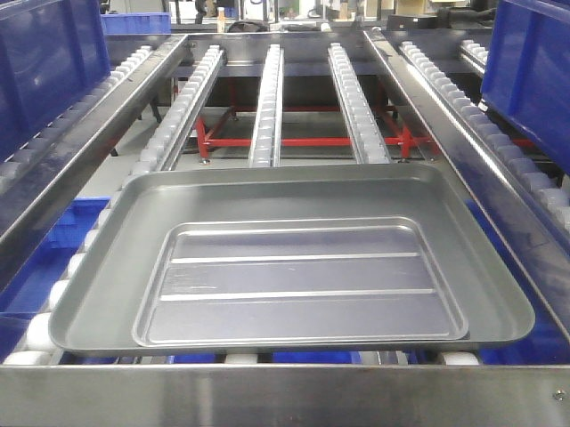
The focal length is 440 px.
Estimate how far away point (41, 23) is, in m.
0.623
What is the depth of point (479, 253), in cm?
38.2
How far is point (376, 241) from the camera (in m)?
0.400
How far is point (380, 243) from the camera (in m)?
0.396
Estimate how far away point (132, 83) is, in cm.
75.2
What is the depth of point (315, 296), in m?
0.345
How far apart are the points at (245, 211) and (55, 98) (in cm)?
40.5
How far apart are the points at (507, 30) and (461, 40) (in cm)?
48.6
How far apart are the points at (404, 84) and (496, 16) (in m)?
0.160
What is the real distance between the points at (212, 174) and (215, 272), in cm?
16.3
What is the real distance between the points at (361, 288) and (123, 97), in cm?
53.2
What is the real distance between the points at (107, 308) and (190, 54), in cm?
91.6
